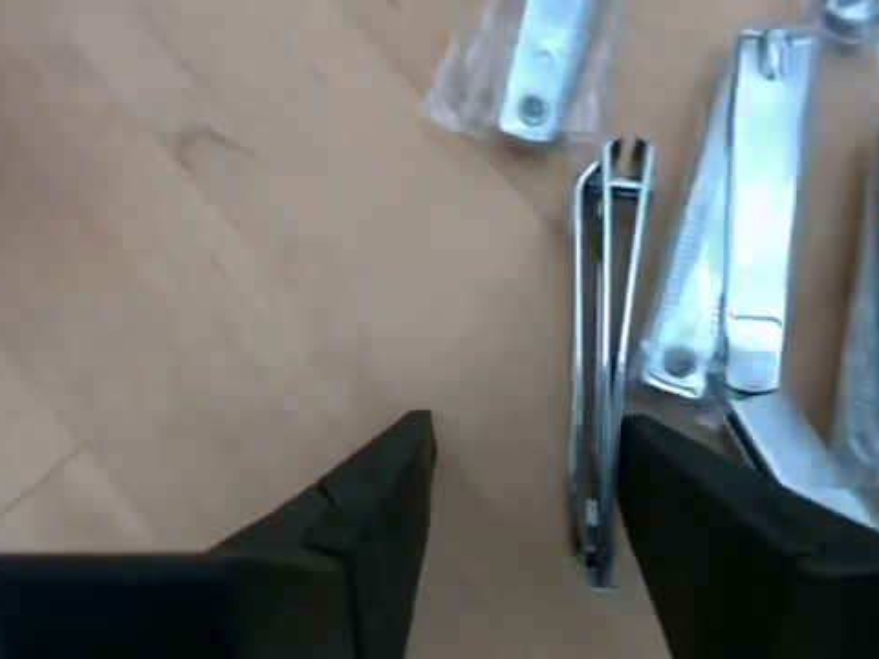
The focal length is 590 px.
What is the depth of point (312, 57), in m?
0.129
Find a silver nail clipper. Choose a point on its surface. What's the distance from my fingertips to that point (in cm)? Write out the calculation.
Where the fingertips would meet: at (518, 433), depth: about 10.9 cm
Silver nail clipper: at (616, 183), depth: about 11.6 cm
Forward = object depth - fingertip depth = 11.6 - 10.9 = 0.7 cm
Right of the fingertips: about 2.0 cm
Down from the fingertips: about -4.8 cm
Straight-line distance = sqrt(forward^2 + right^2 + down^2) = sqrt(0.7^2 + 2.0^2 + (-4.8)^2) = 5.2 cm
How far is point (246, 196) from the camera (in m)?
0.120
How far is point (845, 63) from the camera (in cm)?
13.5
